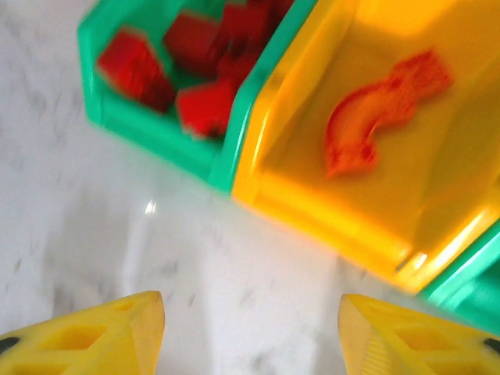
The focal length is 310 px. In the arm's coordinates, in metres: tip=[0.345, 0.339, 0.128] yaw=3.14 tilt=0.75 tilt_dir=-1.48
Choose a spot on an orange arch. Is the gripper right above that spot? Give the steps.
Orange arch: pixel (383, 109)
Going straight down, the gripper lands at: (267, 298)
Error right in the image ~ 0.083 m
Error up in the image ~ 0.124 m
Image right, in the arm's axes = (cos(yaw), sin(yaw)) = (cos(3.14), sin(3.14)) = (-1.000, 0.002)
Image up, in the arm's axes = (-sin(yaw), cos(yaw)) = (-0.002, -1.000)
Move = error right * image right + error up * image up = 0.083 * (-1.000, 0.002) + 0.124 * (-0.002, -1.000) = (-0.083, -0.124) m
Goal = tip + move = (0.345, 0.339) + (-0.083, -0.124) = (0.262, 0.215) m
Length of the move = sqrt((-0.083)**2 + (-0.124)**2) = 0.149 m
Lined up (within 0.02 m)? 0.149 >= 0.02, so no
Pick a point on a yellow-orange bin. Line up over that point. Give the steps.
Yellow-orange bin: pixel (328, 212)
Going straight down, the gripper lands at: (267, 298)
Error right in the image ~ 0.036 m
Error up in the image ~ 0.047 m
Image right, in the arm's axes = (cos(yaw), sin(yaw)) = (cos(3.14), sin(3.14)) = (-1.000, 0.002)
Image up, in the arm's axes = (-sin(yaw), cos(yaw)) = (-0.002, -1.000)
Move = error right * image right + error up * image up = 0.036 * (-1.000, 0.002) + 0.047 * (-0.002, -1.000) = (-0.036, -0.047) m
Goal = tip + move = (0.345, 0.339) + (-0.036, -0.047) = (0.309, 0.292) m
Length of the move = sqrt((-0.036)**2 + (-0.047)**2) = 0.059 m
Lined up before the move (within 0.02 m)? 0.059 >= 0.02, so no
